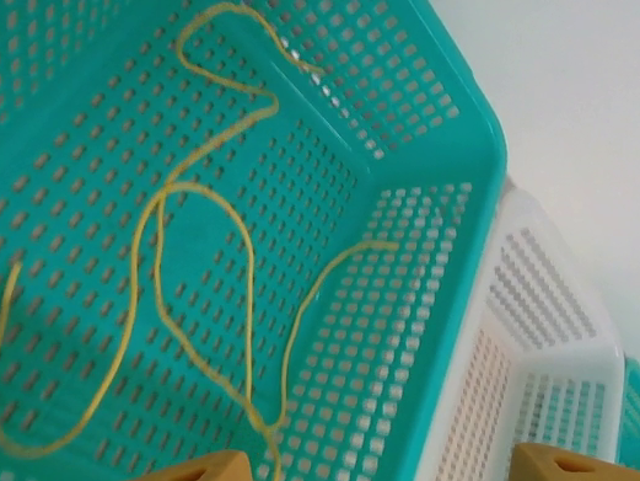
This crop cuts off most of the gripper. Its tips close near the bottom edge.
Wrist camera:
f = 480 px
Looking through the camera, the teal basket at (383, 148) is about 37 cm away.
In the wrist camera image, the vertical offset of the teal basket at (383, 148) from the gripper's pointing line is 1 cm up.
